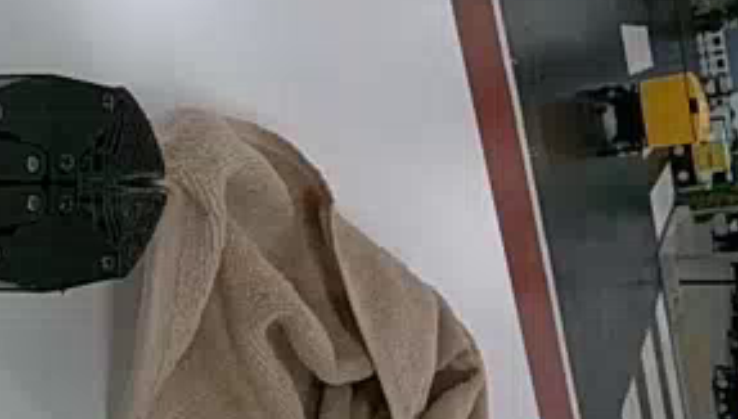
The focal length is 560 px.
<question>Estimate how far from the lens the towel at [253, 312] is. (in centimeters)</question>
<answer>I'd say 29.4 centimeters.</answer>
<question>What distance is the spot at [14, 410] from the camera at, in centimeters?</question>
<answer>Maybe 23.7 centimeters.</answer>
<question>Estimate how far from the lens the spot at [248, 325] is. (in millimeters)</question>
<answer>The camera is 294 millimeters from the spot at [248, 325].</answer>
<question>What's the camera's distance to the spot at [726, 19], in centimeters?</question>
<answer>It's roughly 1190.4 centimeters from the lens.</answer>
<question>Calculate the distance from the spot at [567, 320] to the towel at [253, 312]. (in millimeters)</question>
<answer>I get 3465 millimeters.</answer>
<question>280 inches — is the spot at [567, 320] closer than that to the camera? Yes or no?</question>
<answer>yes</answer>
